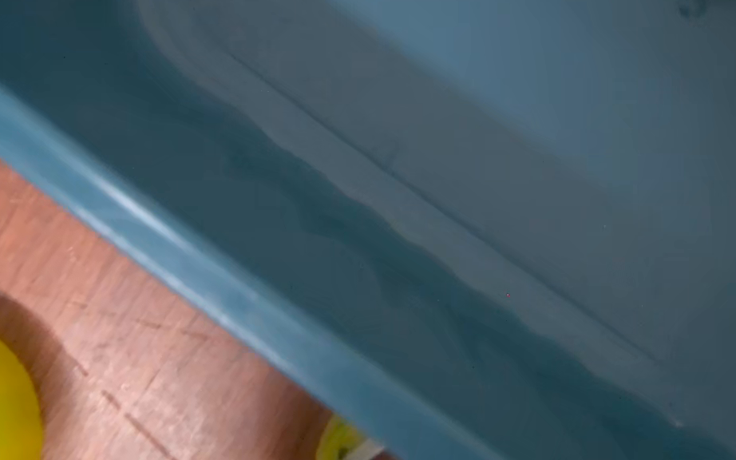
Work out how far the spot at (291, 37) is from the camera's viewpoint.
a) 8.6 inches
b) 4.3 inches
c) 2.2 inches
b
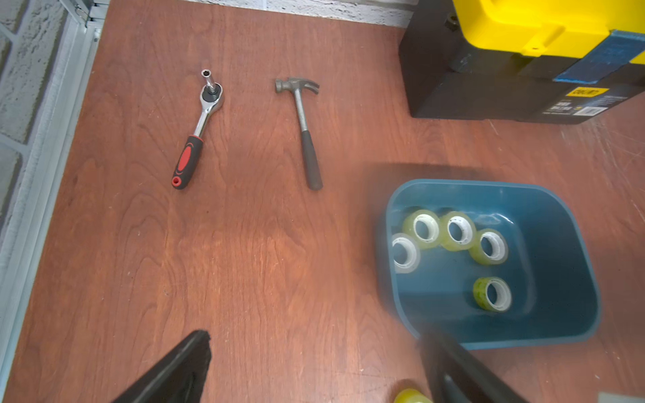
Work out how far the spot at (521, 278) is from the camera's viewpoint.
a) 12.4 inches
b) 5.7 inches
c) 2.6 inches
a
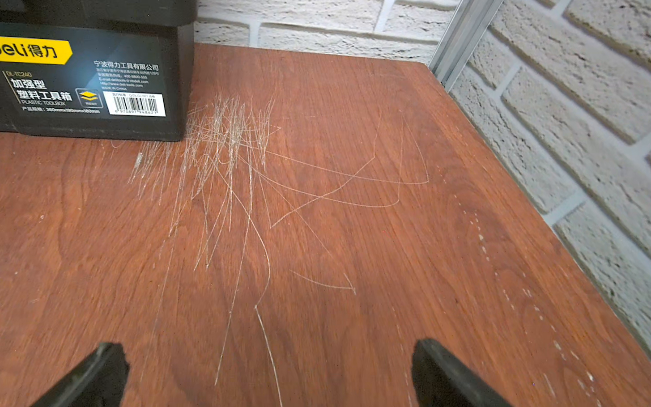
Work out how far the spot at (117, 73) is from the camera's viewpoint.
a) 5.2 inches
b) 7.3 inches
b
